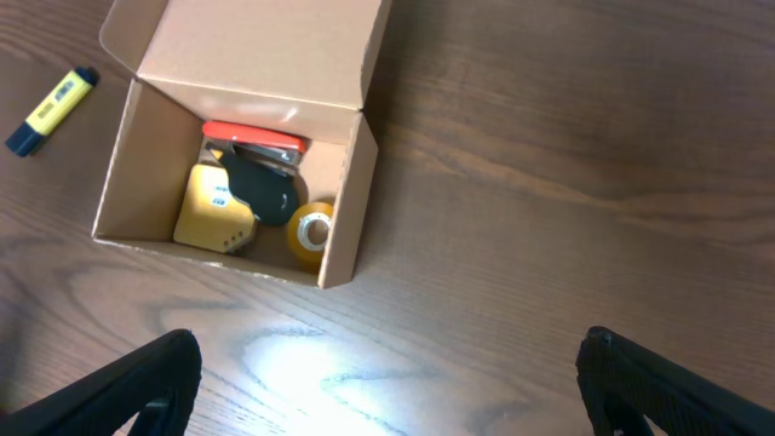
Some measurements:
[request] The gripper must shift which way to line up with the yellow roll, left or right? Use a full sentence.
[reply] Measured against the claw, the yellow roll lies left.
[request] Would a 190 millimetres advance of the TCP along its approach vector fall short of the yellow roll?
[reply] Yes.
